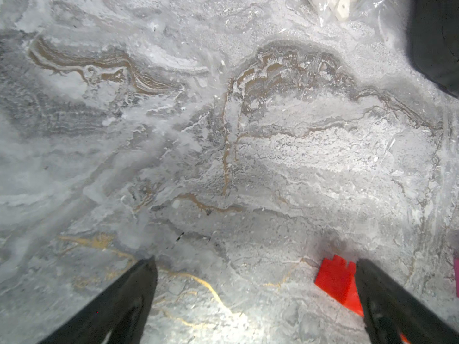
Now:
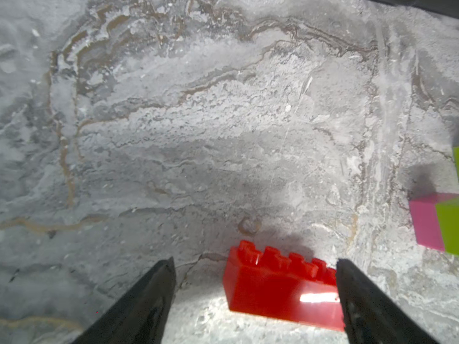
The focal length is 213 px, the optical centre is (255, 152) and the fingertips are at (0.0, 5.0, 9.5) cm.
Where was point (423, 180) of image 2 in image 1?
out of view
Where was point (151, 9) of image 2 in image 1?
[296, 63]
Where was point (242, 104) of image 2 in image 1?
[345, 148]
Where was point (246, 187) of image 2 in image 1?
[339, 213]
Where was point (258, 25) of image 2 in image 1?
[363, 91]
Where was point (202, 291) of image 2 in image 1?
[298, 288]
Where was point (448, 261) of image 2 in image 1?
out of view
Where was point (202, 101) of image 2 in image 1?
[319, 138]
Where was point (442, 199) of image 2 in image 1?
out of view
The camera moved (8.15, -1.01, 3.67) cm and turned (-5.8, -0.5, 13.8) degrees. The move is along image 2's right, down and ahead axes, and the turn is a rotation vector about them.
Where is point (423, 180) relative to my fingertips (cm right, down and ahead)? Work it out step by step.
Match in image 1: out of view, so can't triangulate
Depth ≈ 17.1 cm
Right of the camera ≈ 13.6 cm
Down from the camera ≈ 2.1 cm
From the fingertips = (right, down, depth) − fingertips = (13.6, 2.1, 17.1) − (0.0, 5.0, 9.5) = (13.6, -2.9, 7.6) cm
Is that point where the fingertips would close? no
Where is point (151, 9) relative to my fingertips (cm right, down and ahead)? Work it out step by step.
Match in image 1: (296, 63)
Lens distortion: small
Corrected for the turn = (296, 63) rotated by (5.8, 0.5, -13.8) degrees = (274, 28)
Disparity in x = 274 − 151 = 123 px
Pixels from centre = 274 − 255 = 19 px
Depth = (focal length × move right − pixels from centre × move ahead) / disparity = (213 × 8.15 − 19 × 3.67) / 123 = (1735.95 − 69.73) / 123 = 1666.22 / 123 = 13.5 cm
Right of the camera ≈ -6.6 cm
Down from the camera ≈ -8.5 cm
From the fingertips = (right, down, depth) − fingertips = (-6.6, -8.5, 13.5) − (0.0, 5.0, 9.5) = (-6.6, -13.5, 4.0) cm
Is that point where the fingertips would close? no
